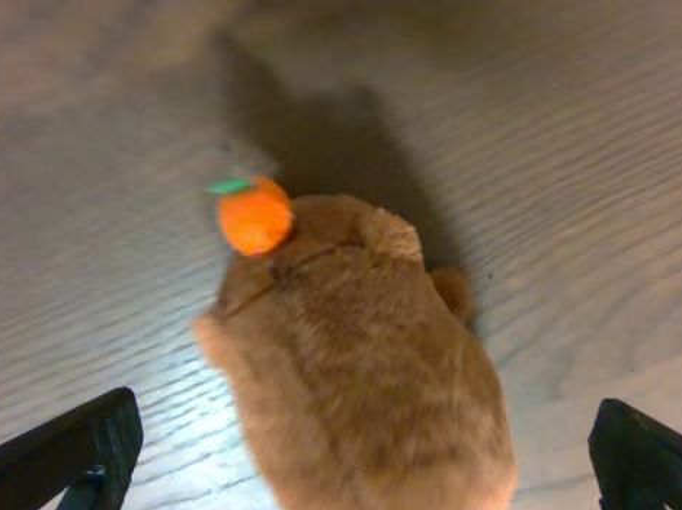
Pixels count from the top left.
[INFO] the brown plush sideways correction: left by 6 mm
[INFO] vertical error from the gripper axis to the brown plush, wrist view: up by 1 mm
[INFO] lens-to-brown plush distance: 122 mm
